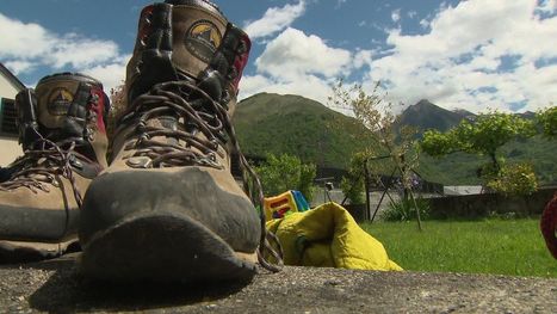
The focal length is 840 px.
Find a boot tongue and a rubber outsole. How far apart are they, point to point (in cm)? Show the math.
Boot tongue: at (62, 108), depth ≈ 79.3 cm
Rubber outsole: at (162, 253), depth ≈ 49.3 cm
Gap in the image plane ≈ 17.0 cm
Depth gap = 79.3 − 49.3 = 30.0 cm
Total distance = √(gap in the image plane² + depth gap²) = √(17.0² + 30.0²) = 34.5 cm
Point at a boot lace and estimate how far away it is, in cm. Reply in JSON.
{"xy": [193, 145], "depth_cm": 58.5}
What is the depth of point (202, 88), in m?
0.619
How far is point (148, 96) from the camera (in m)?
0.601
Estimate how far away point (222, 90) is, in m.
0.635
